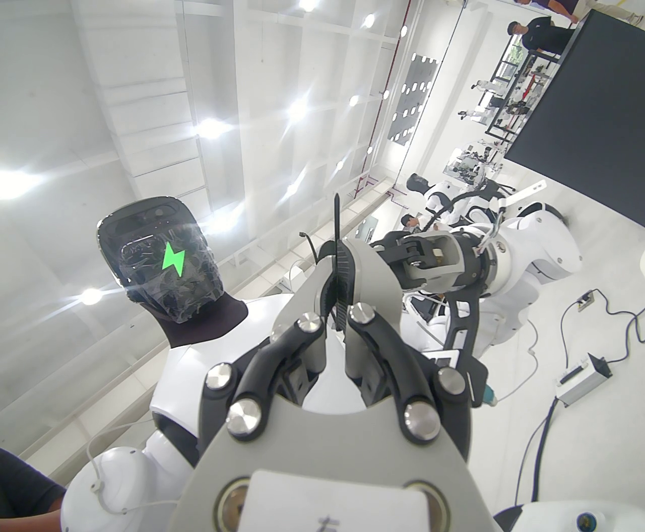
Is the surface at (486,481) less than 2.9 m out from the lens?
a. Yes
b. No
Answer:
a
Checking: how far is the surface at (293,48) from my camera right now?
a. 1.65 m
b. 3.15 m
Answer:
b
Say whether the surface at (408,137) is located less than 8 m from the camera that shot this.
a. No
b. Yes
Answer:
b
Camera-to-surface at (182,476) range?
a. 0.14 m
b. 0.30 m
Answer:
b
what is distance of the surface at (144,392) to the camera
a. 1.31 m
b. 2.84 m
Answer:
b
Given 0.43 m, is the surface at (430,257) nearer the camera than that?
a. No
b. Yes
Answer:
b
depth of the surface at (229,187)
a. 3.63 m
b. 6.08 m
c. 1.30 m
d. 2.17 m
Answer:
a
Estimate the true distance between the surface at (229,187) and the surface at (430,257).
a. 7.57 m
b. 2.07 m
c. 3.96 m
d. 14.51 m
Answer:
c
